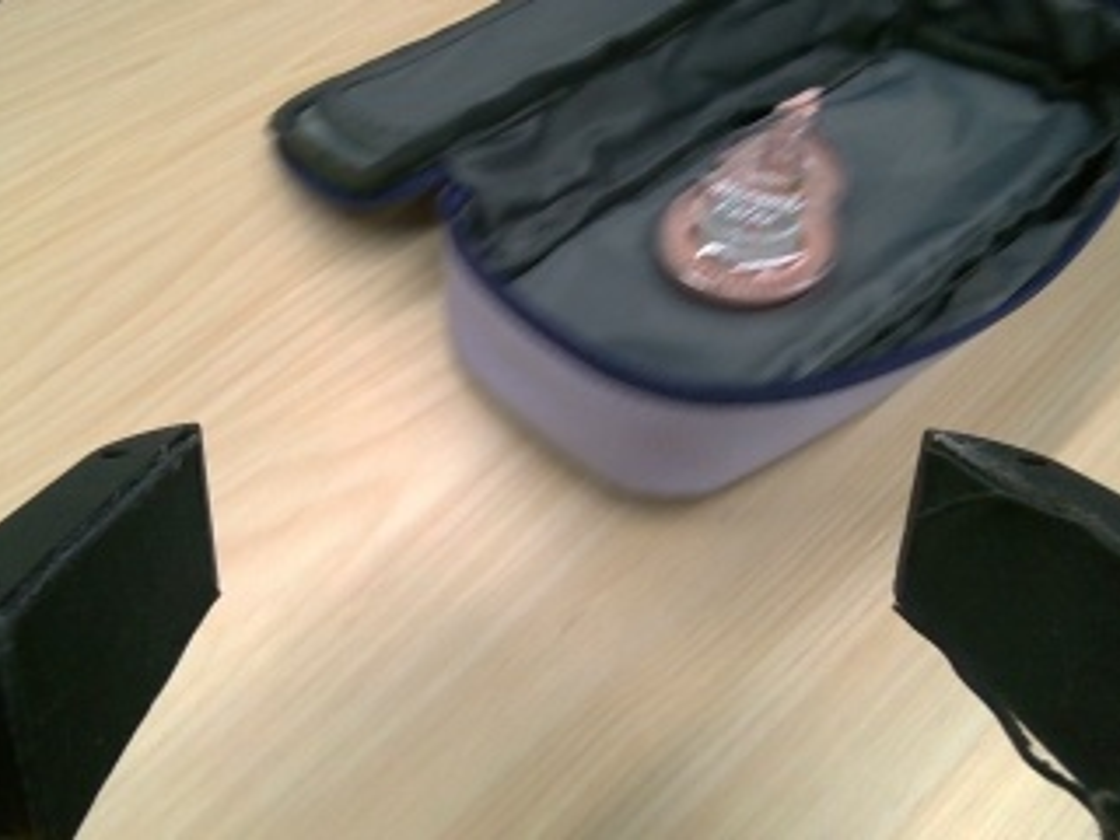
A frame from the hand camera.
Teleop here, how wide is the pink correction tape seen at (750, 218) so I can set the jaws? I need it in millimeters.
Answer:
Approximately 48 millimeters.
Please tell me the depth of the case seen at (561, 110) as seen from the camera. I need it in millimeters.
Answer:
Approximately 237 millimeters.
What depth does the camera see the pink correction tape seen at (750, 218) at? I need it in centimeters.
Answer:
Approximately 22.1 centimeters.
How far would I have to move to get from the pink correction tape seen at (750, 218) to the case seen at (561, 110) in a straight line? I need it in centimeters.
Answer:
Approximately 6.8 centimeters.
